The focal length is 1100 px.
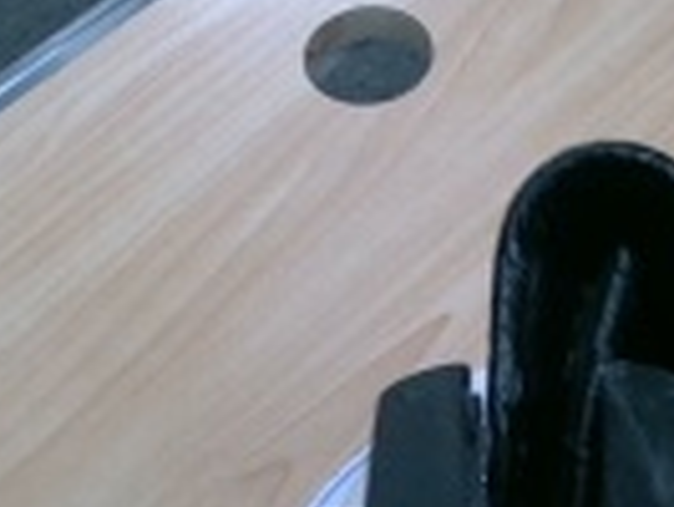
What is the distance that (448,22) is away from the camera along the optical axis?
0.437 m

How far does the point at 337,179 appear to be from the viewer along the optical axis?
15.84 inches

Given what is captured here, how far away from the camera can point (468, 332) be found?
361 millimetres

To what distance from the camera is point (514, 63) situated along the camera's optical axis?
42.2 cm

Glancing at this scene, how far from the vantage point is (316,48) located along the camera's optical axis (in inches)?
17.24

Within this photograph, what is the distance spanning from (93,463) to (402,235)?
0.128 metres

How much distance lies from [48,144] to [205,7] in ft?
0.278

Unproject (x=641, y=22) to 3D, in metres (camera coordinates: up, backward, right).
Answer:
(0.087, -0.427, 0.117)

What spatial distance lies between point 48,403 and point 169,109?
0.125 m

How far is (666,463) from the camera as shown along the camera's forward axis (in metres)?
0.082

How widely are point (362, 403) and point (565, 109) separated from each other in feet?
0.452

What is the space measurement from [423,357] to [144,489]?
0.322 ft

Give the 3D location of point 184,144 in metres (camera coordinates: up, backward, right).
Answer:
(0.039, -0.420, -0.055)

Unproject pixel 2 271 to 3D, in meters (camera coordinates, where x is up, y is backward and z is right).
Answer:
(-0.007, -0.398, -0.116)

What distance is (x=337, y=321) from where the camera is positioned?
0.369 meters

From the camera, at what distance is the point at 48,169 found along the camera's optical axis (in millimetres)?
421

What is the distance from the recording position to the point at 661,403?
93mm
